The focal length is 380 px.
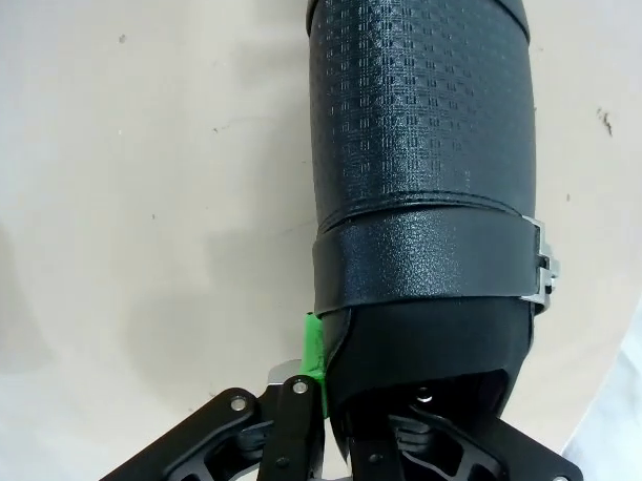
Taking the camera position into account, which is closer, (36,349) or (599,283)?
(599,283)

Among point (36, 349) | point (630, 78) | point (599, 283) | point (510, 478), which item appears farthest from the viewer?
point (36, 349)

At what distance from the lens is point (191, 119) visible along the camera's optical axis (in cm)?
15.4

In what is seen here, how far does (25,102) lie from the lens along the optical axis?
14.3 cm

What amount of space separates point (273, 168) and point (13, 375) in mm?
284

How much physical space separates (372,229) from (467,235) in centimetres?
2.3

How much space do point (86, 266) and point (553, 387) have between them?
0.322 metres

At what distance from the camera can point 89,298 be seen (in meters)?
0.194

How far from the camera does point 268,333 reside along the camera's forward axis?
203 mm

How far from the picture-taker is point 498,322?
88 millimetres

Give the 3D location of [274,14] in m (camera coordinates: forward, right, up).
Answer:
(0.134, -0.019, 0.091)

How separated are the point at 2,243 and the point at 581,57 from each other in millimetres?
337

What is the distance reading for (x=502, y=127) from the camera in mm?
96

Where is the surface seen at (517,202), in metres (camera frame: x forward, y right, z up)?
(0.096, 0.055, 0.011)

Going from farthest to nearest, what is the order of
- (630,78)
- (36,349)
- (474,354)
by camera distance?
(36,349)
(630,78)
(474,354)

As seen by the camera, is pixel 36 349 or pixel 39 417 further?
pixel 39 417

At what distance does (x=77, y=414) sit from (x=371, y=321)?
0.289 meters

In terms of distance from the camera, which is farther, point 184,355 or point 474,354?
point 184,355

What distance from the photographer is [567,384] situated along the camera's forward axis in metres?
0.234

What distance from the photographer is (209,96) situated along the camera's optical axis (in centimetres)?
14.9

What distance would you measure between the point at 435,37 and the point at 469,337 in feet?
0.261

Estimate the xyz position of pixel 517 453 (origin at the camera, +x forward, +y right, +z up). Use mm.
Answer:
(71, 46, -50)

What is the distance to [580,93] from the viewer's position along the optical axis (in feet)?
0.480
